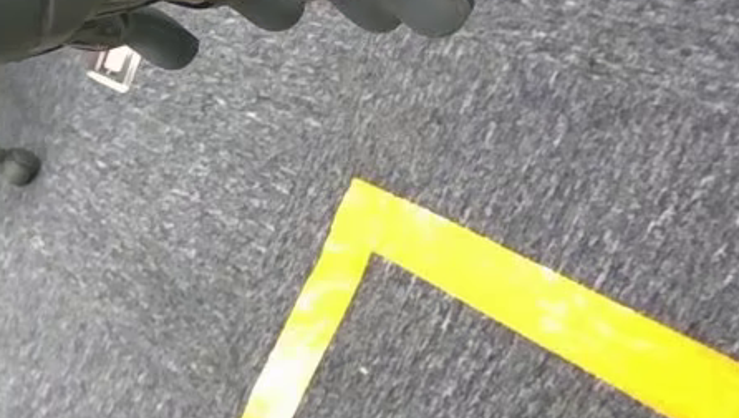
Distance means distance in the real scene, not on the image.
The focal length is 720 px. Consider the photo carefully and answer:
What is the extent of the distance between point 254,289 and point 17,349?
1.758 feet

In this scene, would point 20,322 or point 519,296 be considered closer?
point 519,296

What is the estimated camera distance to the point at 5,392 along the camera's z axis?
1.109 m

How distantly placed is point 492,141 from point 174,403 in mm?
511

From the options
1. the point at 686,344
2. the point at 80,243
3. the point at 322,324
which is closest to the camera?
the point at 686,344

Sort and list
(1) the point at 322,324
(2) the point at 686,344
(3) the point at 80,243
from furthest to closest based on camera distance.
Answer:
1. (3) the point at 80,243
2. (1) the point at 322,324
3. (2) the point at 686,344

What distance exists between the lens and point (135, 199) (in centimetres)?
99.9

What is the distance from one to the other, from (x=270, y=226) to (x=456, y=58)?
0.283 metres

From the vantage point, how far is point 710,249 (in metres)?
0.580

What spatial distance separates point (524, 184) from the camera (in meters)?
0.673

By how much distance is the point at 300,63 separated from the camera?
85.9 centimetres

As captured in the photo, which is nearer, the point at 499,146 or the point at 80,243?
the point at 499,146

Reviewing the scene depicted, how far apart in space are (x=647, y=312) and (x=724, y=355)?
0.062 m

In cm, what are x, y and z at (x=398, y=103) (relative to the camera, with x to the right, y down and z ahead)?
(2.8, -11.1, 76.9)

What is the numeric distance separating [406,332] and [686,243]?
10.24 inches

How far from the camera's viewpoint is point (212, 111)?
0.935m

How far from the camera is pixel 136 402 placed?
0.921 metres

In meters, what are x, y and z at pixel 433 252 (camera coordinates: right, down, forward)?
(0.060, 0.043, 0.709)

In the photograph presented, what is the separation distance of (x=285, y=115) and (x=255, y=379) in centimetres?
31.3

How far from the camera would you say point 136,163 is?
101.1 cm

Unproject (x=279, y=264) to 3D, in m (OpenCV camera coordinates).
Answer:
(-0.106, 0.064, 0.822)

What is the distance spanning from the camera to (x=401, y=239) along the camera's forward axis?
733 millimetres

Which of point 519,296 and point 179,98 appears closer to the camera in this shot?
point 519,296
